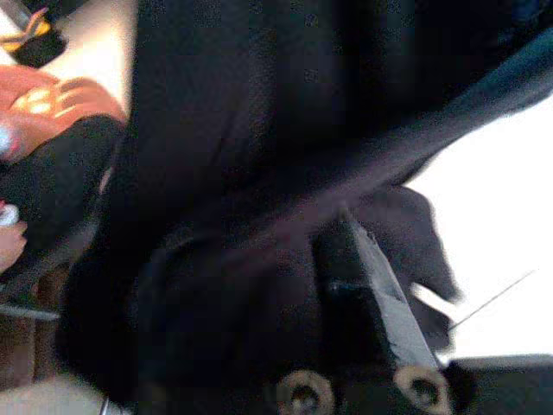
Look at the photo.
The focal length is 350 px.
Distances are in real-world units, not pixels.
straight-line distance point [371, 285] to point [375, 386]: 1.5 centimetres
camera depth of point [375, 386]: 5.2 centimetres
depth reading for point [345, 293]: 5.7 centimetres
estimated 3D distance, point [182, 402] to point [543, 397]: 5.2 centimetres
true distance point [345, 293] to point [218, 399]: 2.5 centimetres
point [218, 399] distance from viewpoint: 4.9 centimetres
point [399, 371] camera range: 5.0 centimetres
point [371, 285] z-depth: 5.7 centimetres
